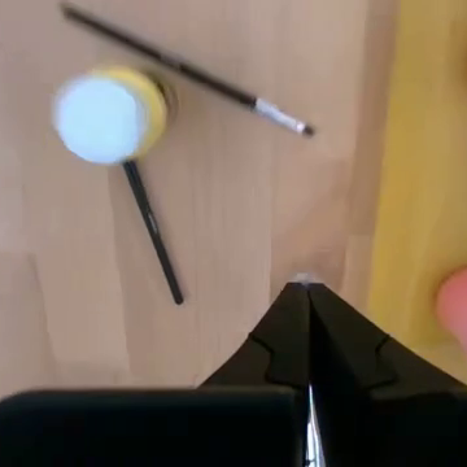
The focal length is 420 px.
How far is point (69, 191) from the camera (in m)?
0.236
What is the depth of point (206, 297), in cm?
26.8
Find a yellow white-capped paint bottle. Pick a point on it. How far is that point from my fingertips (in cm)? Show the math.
Where the fingertips would meet: pixel (310, 302), depth ≈ 10.9 cm
Yellow white-capped paint bottle: pixel (110, 110), depth ≈ 13.2 cm
Ahead = object depth - fingertip depth = 13.2 - 10.9 = 2.3 cm
Right of the fingertips ≈ -6.0 cm
Down from the fingertips ≈ -5.6 cm
Straight-line distance = √(ahead² + right² + down²) = √(2.3² + (-6.0)² + (-5.6)²) = 8.5 cm
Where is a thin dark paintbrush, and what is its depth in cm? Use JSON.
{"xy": [188, 70], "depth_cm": 21.8}
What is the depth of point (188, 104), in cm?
22.7
